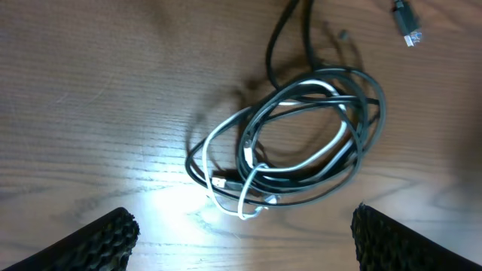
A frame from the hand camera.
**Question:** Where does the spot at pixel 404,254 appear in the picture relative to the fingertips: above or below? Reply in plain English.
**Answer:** In the picture, the spot at pixel 404,254 is below the fingertips.

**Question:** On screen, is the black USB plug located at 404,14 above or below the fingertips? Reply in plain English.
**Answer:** In the image, the black USB plug located at 404,14 is above the fingertips.

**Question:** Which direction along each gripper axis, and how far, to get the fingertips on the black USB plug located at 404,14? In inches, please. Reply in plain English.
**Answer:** The three-part move needed to put the fingertips on the black USB plug located at 404,14 is 5.9 inches to the right, 2.9 inches up and 7.0 inches forward.

